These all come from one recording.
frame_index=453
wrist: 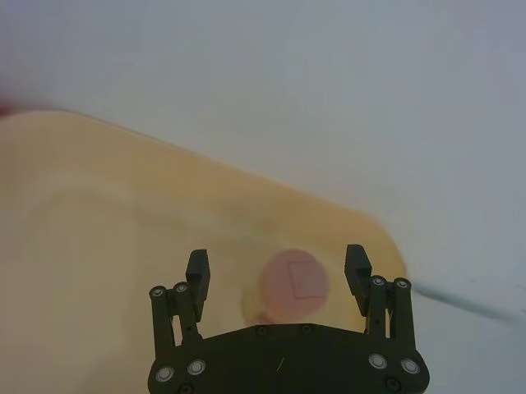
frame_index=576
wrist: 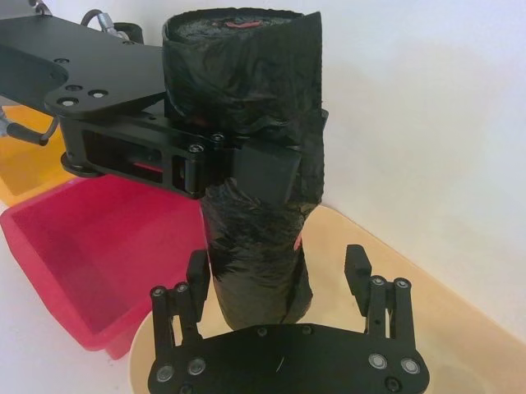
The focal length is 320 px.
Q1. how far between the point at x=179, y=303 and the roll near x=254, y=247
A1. 36 mm

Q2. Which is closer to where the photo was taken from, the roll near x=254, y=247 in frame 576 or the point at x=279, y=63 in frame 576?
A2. the point at x=279, y=63 in frame 576

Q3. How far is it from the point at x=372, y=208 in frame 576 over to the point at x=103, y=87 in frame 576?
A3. 258 mm

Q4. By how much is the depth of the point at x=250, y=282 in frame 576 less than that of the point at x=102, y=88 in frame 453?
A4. 96 mm

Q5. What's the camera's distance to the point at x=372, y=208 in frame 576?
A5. 313 mm

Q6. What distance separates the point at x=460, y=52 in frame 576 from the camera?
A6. 196 mm

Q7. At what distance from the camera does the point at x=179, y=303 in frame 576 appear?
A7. 124 mm

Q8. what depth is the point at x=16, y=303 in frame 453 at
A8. 243 mm

